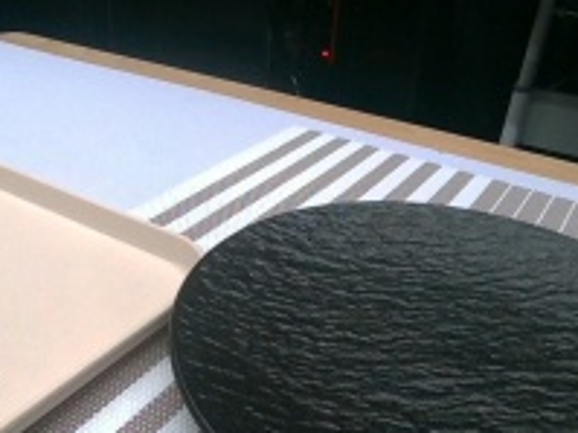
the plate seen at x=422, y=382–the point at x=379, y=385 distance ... 16mm.
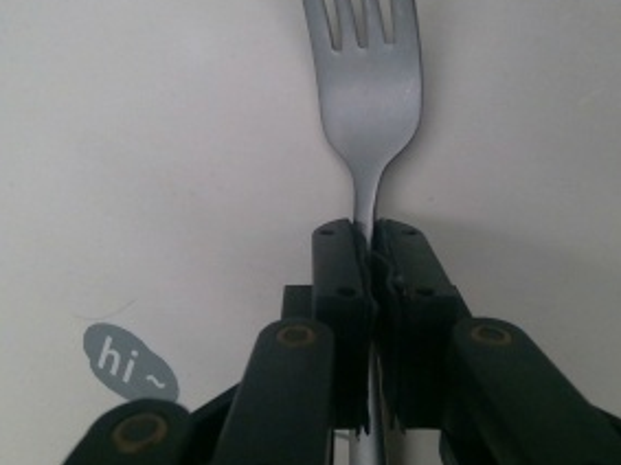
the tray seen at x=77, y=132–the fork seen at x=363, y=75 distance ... 86mm.
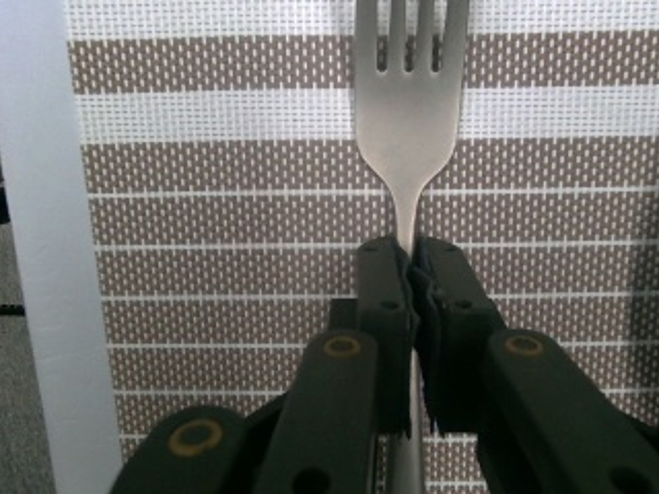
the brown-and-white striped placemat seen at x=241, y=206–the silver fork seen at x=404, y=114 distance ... 44mm.
